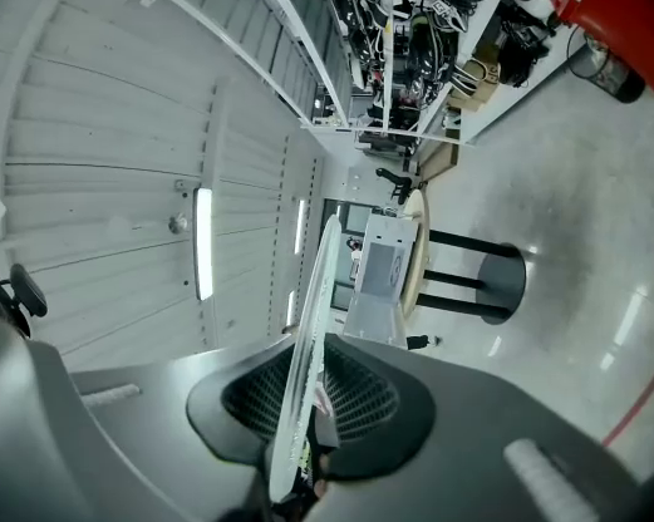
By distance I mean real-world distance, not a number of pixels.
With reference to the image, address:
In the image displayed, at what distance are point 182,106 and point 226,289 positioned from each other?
273.3cm

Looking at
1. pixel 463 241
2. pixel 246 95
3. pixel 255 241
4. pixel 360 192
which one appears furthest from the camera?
pixel 360 192

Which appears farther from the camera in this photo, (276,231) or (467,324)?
(276,231)

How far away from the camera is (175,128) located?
4.602 feet

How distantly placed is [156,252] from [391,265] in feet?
7.623

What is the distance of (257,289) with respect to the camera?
4.049m

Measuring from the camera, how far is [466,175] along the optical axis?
197.3 centimetres

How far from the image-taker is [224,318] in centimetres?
308.7

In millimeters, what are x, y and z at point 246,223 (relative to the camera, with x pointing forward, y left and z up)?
(3138, 1417, 642)

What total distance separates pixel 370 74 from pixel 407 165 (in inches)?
167.66

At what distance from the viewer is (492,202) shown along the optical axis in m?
1.425

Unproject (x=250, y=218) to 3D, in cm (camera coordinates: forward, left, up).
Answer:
(320.2, 137.7, 74.6)

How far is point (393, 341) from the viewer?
0.737 meters

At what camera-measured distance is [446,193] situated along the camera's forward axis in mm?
2703

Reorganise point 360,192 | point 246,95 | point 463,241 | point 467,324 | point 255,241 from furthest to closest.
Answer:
1. point 360,192
2. point 255,241
3. point 246,95
4. point 467,324
5. point 463,241

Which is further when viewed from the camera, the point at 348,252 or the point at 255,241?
the point at 348,252

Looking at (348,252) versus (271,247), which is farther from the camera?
(348,252)

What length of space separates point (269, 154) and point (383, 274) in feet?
10.793

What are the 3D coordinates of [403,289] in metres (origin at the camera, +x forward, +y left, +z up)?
(1.058, -0.440, -0.166)

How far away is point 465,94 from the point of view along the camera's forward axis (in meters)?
1.043

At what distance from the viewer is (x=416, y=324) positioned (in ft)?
10.378

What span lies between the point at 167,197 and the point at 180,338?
1.905 m

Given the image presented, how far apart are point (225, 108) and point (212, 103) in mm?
230
